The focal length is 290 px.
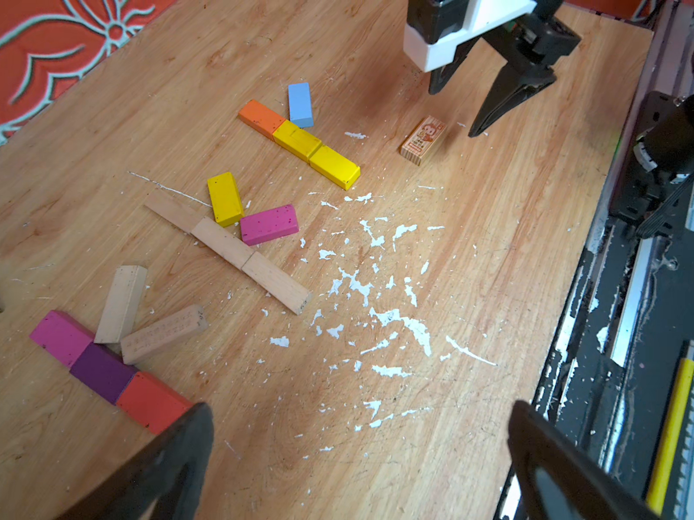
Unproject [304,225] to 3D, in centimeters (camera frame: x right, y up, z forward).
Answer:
(-4.8, 3.8, 33.9)

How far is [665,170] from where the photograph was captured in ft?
1.027

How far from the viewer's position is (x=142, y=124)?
0.410 meters

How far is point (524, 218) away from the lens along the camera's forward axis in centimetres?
32.2

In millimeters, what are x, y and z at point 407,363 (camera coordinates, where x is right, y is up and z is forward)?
(59, -93, 281)

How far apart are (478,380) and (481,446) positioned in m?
0.051

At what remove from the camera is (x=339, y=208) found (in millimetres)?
344

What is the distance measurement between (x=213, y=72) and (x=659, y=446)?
65.3 centimetres

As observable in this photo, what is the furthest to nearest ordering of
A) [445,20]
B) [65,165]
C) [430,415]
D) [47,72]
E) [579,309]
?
[47,72]
[65,165]
[579,309]
[430,415]
[445,20]

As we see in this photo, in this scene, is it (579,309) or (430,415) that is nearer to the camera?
(430,415)

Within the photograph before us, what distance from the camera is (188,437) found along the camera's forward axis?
0.280 ft

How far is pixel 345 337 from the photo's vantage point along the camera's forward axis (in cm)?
29.3

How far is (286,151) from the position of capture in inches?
14.86

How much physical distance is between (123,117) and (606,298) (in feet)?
2.085

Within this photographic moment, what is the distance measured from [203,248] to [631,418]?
1.470 ft

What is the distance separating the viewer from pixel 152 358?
30.2 cm

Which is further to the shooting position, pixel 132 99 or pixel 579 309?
pixel 132 99
